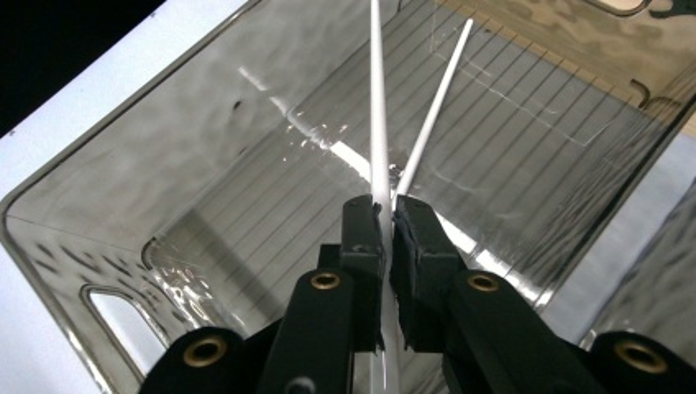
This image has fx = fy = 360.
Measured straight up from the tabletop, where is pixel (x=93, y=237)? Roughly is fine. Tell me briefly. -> Its height is 4 centimeters.
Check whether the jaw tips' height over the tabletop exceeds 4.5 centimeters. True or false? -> true
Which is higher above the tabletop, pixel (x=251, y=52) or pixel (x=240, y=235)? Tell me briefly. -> It's pixel (x=251, y=52).
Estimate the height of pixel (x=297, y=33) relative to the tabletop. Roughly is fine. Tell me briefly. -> Its height is 4 centimeters.
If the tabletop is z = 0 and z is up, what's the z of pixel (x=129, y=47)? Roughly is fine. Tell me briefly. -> It's 0 centimeters up.
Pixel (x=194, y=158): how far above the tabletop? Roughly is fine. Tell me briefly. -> Its height is 3 centimeters.
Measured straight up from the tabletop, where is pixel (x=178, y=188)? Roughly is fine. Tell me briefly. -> Its height is 2 centimeters.
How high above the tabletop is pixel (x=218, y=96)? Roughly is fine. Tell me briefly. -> It's 5 centimeters up.
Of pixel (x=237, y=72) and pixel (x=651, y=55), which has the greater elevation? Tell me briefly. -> Pixel (x=237, y=72) is higher.
